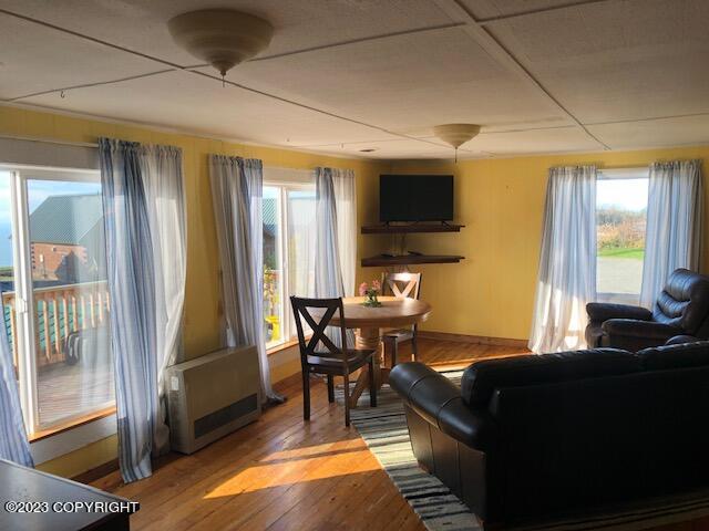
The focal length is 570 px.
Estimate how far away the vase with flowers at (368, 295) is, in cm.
502.3
